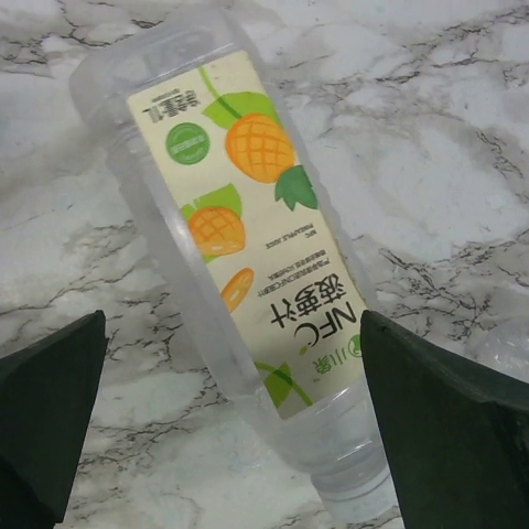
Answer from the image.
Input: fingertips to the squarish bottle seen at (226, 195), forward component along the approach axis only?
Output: 44 mm
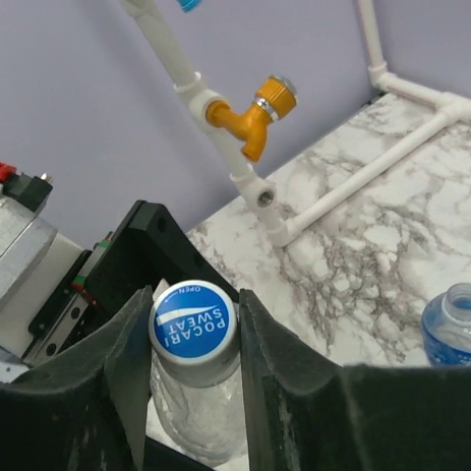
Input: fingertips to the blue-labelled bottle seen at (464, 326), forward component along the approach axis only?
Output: 66 mm
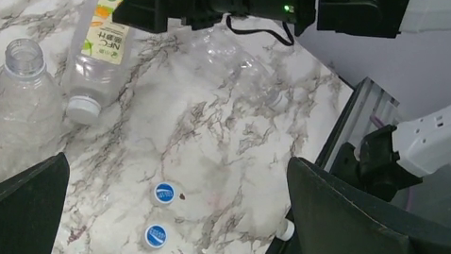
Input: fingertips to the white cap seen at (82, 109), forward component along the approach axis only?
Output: 222 mm
